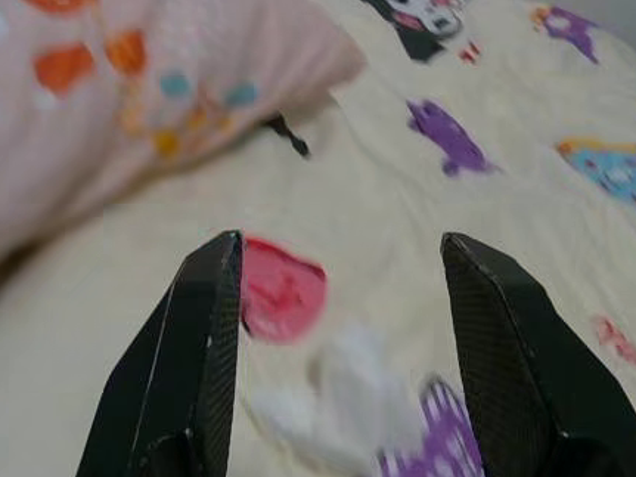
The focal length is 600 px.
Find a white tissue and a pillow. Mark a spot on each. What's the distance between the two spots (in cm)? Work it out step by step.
White tissue: at (359, 415), depth ≈ 27.5 cm
Pillow: at (28, 55), depth ≈ 28.7 cm
Difference across the image ≈ 23.1 cm
Depth difference = 28.7 − 27.5 = 1.2 cm
Straight-line distance = √(difference across the image² + depth difference²) = √(23.1² + 1.2²) = 23.1 cm
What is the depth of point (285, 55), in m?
0.419
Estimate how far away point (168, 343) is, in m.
0.078
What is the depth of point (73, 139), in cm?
28.9
